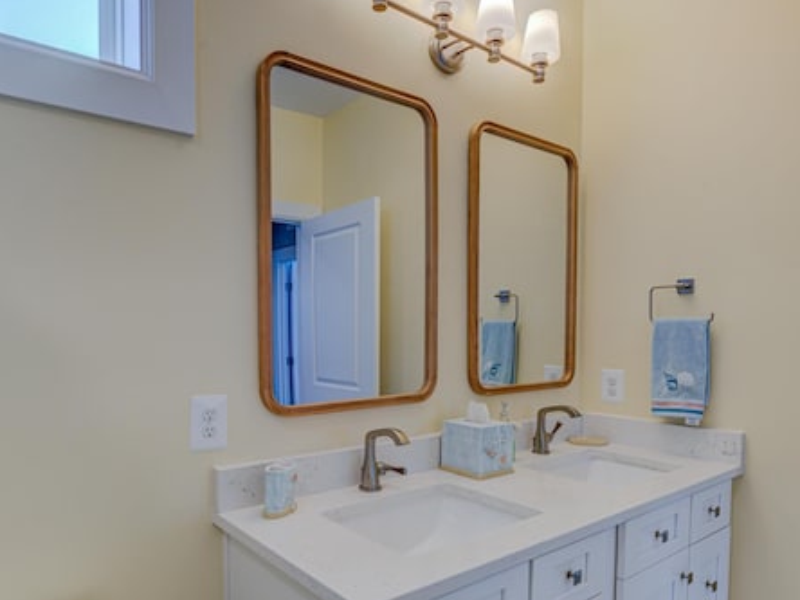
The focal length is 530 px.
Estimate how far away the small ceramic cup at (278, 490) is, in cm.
116.9
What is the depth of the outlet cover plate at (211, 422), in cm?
118.9
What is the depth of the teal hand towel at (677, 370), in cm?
167.6
